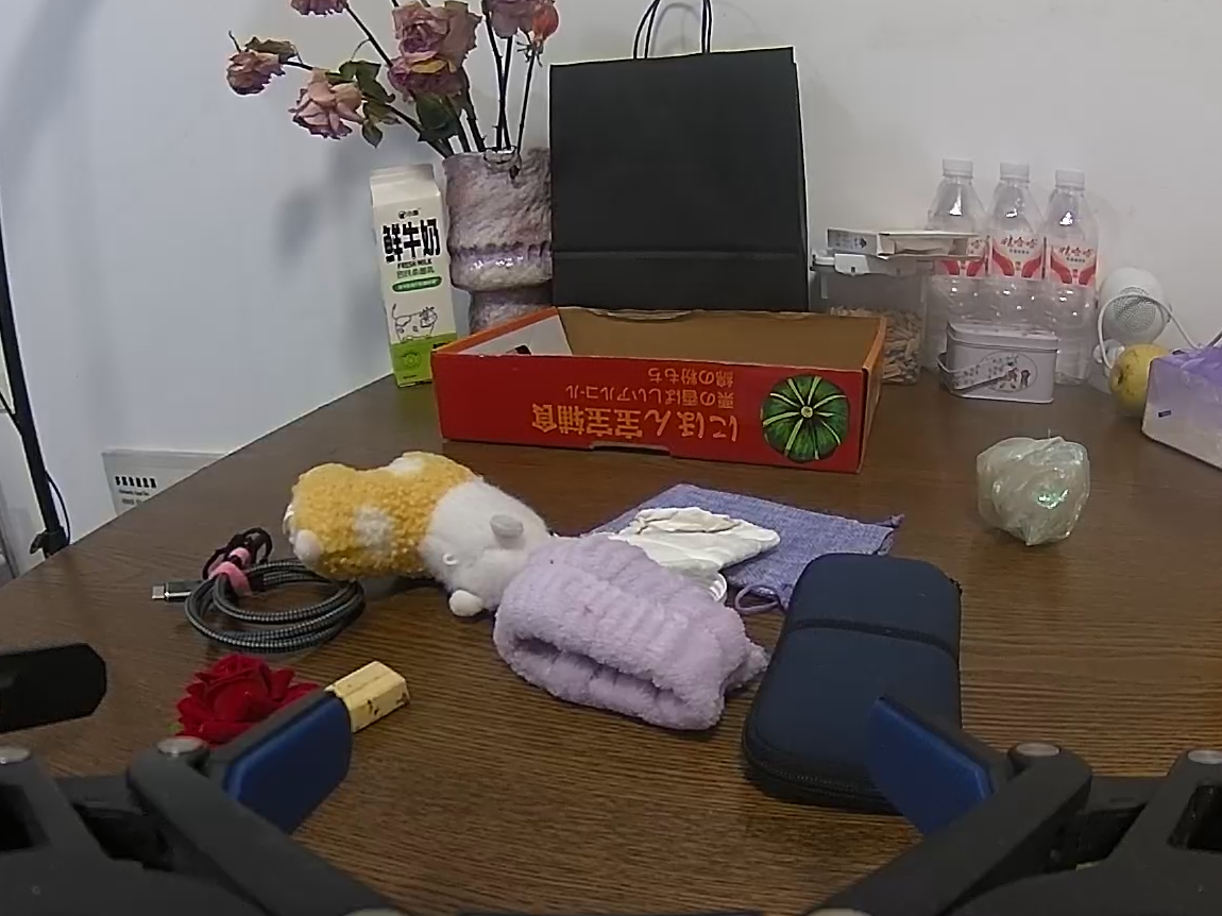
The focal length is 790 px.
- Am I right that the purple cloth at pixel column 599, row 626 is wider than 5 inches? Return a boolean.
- False
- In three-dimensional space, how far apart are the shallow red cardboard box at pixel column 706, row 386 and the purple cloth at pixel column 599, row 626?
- Approximately 27.5 centimeters
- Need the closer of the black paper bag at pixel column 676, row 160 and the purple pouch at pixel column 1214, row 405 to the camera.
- The purple pouch
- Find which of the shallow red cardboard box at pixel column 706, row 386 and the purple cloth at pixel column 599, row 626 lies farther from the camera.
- The shallow red cardboard box
